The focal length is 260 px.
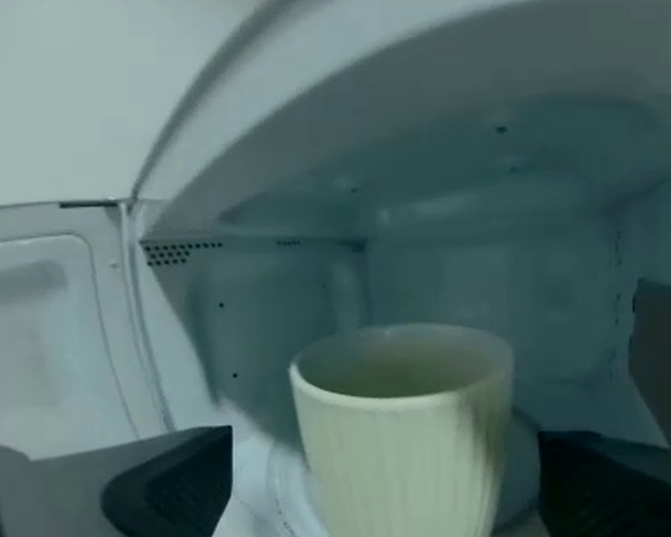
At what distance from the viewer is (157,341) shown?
6.55 inches

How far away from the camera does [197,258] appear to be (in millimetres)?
196

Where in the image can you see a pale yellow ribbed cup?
(407, 440)

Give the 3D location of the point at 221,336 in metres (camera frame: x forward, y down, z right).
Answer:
(0.205, 0.053, -0.094)

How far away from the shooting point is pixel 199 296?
0.20 meters

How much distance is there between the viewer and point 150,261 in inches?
6.69

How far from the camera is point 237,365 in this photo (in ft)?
0.70

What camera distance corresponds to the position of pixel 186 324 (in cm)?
18.5

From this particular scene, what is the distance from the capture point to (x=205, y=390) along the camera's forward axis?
18.7 cm

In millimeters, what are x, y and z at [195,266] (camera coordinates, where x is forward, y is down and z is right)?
(195, -3, -107)

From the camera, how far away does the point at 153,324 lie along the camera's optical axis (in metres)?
0.17
